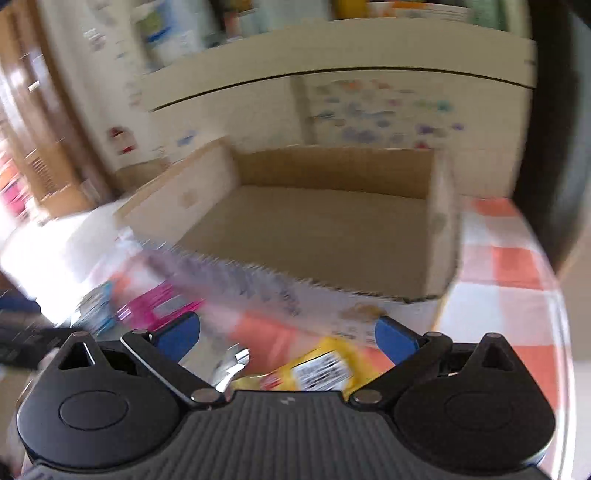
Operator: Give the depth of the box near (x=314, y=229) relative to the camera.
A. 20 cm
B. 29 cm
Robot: B
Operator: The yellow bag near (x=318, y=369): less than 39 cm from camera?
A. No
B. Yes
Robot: B
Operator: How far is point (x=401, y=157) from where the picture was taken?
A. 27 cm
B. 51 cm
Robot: A
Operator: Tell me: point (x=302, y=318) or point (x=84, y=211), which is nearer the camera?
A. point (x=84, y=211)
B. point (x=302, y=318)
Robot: B
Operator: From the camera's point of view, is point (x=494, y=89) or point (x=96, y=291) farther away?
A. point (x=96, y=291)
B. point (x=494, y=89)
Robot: A
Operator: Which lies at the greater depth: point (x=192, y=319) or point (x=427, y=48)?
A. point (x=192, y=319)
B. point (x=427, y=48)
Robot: B
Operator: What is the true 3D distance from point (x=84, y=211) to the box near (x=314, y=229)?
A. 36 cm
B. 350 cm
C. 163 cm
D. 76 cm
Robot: C
